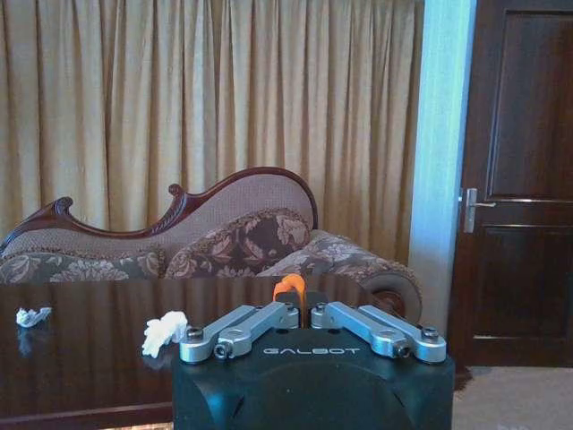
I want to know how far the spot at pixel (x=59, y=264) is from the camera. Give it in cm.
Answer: The spot at pixel (x=59, y=264) sits about 158.8 cm away.
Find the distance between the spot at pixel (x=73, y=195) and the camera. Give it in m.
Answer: It's 2.305 m away.
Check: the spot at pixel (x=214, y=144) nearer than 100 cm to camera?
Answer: Nope
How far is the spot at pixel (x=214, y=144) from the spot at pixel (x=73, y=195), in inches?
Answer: 38.9 in
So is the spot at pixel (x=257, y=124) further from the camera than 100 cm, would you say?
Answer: Yep
